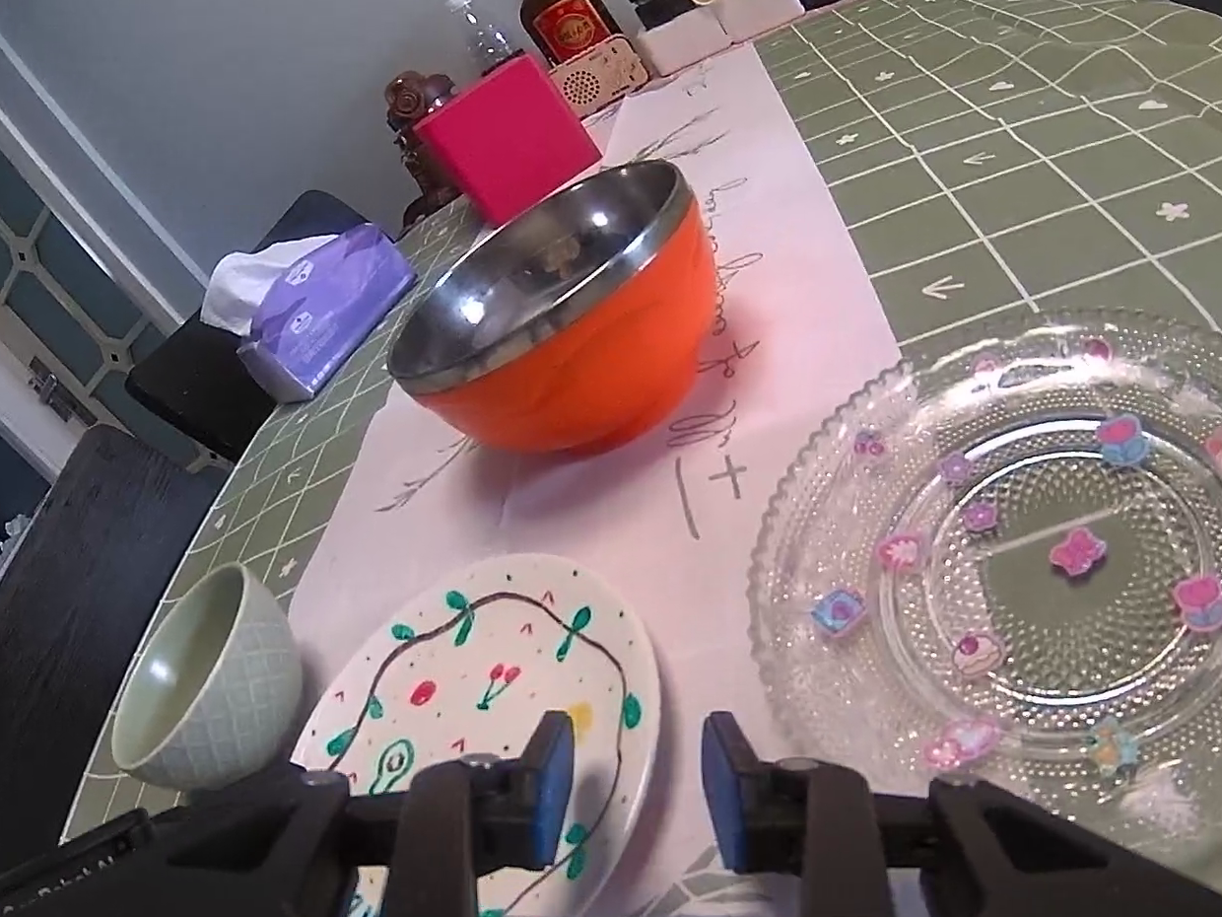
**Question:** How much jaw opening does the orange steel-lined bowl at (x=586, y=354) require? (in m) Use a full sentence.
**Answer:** Edge to edge, the orange steel-lined bowl at (x=586, y=354) spans 0.108 m.

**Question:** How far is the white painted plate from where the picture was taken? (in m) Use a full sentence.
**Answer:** The camera's distance to the white painted plate comes out to 0.205 m.

